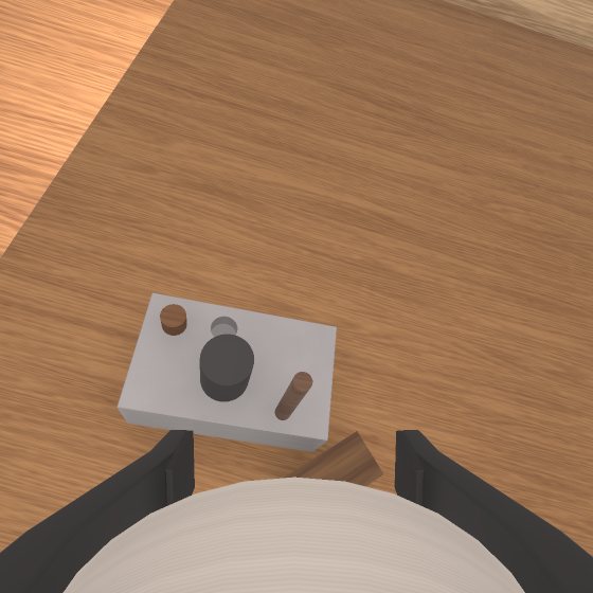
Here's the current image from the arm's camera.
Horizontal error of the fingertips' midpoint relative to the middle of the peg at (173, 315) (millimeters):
114 mm
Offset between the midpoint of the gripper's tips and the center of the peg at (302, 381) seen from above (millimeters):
46 mm
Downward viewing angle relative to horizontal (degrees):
60°
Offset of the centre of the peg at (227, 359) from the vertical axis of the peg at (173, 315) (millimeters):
48 mm
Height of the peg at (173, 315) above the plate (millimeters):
13 mm
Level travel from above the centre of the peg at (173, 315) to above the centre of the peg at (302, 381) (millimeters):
89 mm
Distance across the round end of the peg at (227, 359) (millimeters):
30 mm
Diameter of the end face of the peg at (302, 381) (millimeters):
10 mm
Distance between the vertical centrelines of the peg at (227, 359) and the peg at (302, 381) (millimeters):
42 mm
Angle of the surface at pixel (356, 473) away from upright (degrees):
90°
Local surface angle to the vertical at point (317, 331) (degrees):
90°
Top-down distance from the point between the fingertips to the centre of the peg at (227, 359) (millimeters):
68 mm
